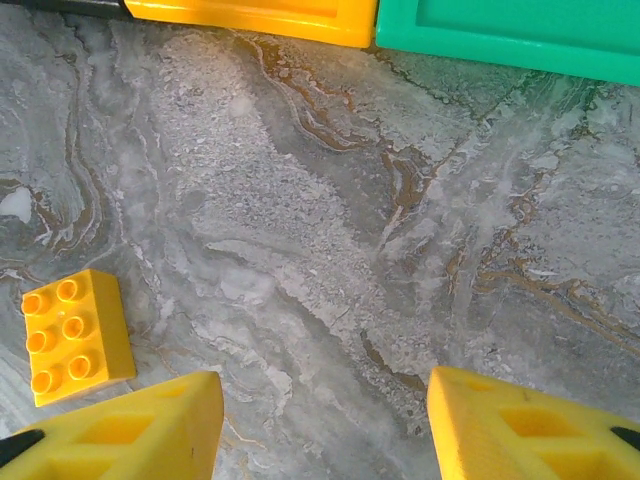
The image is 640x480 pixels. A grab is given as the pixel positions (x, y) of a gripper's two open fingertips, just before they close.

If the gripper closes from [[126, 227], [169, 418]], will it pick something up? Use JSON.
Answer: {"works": false, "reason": "misses"}

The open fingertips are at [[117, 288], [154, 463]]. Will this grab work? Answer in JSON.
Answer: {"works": false, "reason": "finger_hits_object"}

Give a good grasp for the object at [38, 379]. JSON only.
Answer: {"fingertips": [[15, 360], [162, 315]]}

